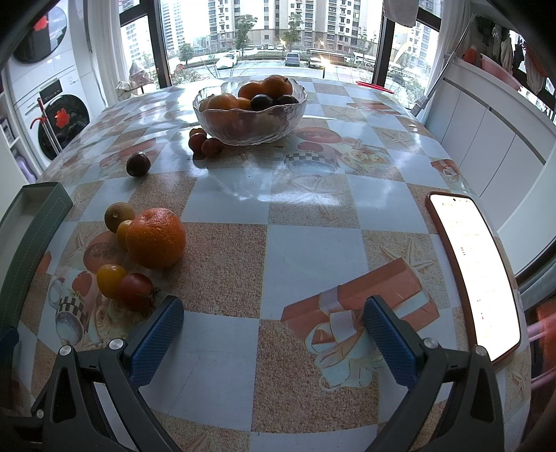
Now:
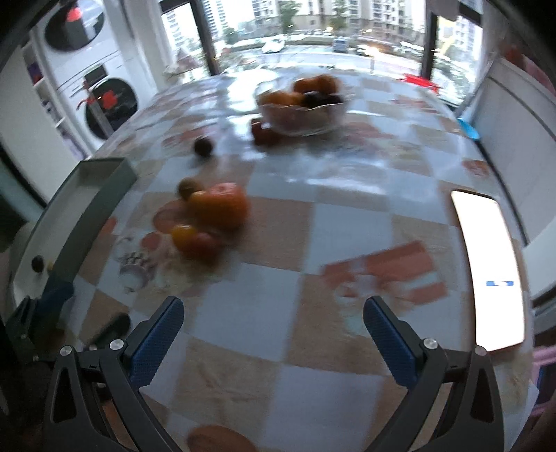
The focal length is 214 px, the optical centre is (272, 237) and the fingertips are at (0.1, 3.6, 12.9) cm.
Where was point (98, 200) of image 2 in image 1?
[31, 232]
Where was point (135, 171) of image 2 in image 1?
[71, 197]
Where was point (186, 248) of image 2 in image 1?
[113, 295]
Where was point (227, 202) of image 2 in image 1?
[156, 234]
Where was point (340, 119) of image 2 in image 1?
[293, 124]
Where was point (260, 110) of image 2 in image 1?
[201, 117]
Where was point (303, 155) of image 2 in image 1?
[253, 167]
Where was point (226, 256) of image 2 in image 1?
[162, 302]
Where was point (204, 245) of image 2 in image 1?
[132, 290]
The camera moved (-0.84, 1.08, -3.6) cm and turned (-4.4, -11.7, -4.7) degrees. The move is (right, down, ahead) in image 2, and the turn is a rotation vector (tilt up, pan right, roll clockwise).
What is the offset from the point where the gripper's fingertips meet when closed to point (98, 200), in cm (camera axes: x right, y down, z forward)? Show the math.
Match in image 1: (31, 232)
Lens distortion: too large to triangulate
Depth by eye ≈ 18.6 cm
Right of the camera ≈ -20.3 cm
Down from the camera ≈ -4.4 cm
From the fingertips = (right, down, depth) - fingertips = (-20.3, -4.4, 18.6) - (0.1, 3.6, 12.9) = (-20.4, -8.0, 5.7) cm
Would closing now pinch that exact spot? no
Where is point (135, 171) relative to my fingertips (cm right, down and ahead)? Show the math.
Match in image 1: (71, 197)
Lens distortion: too large to triangulate
Depth by eye ≈ 25.4 cm
Right of the camera ≈ -19.8 cm
Down from the camera ≈ -9.6 cm
From the fingertips = (right, down, depth) - fingertips = (-19.8, -9.6, 25.4) - (0.1, 3.6, 12.9) = (-19.9, -13.2, 12.5) cm
Would closing now pinch that exact spot? no
